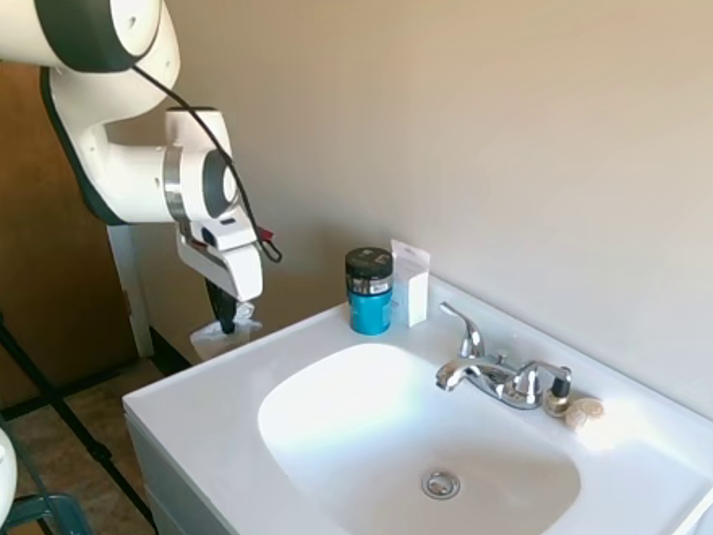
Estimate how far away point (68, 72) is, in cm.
56.5
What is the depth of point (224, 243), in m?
0.868
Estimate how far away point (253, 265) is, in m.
0.901
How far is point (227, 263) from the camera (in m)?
0.879
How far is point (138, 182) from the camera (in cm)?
76.5
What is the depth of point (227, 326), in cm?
101.7
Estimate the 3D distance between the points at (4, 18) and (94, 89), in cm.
18.9
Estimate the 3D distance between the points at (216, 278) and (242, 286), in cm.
6.8
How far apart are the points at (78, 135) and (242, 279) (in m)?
0.285
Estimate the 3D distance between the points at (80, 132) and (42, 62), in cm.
24.7
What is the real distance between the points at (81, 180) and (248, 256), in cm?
22.8
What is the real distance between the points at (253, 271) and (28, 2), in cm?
52.9
